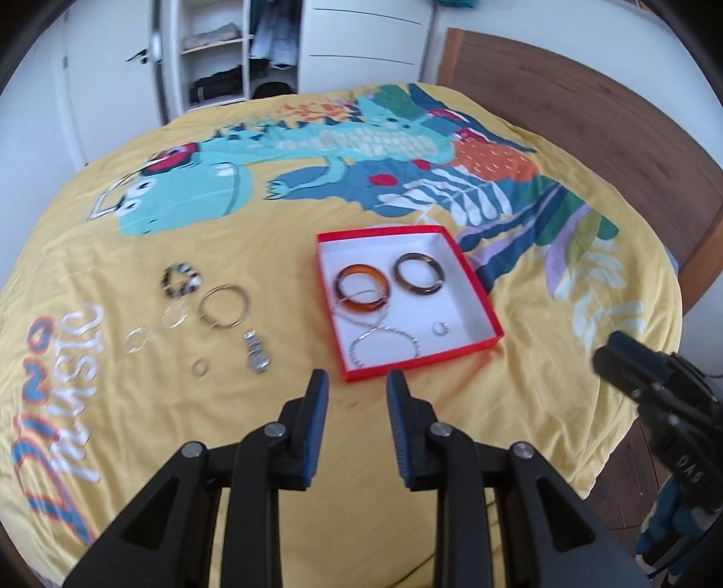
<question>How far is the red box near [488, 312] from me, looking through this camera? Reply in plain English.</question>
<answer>The distance between the lens and the red box near [488, 312] is 34.1 cm.</answer>
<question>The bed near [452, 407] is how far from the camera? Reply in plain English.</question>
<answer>The range from the camera to the bed near [452, 407] is 28.8 cm.</answer>
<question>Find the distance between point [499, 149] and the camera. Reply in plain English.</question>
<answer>From the lens, point [499, 149] is about 59.8 cm away.</answer>
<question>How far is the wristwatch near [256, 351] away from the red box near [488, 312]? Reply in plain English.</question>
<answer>The wristwatch near [256, 351] and the red box near [488, 312] sit about 29.9 cm from each other.</answer>
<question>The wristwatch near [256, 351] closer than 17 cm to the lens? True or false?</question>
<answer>False.</answer>
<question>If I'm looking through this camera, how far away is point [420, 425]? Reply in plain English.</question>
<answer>The distance from the camera to point [420, 425] is 8.2 cm.</answer>
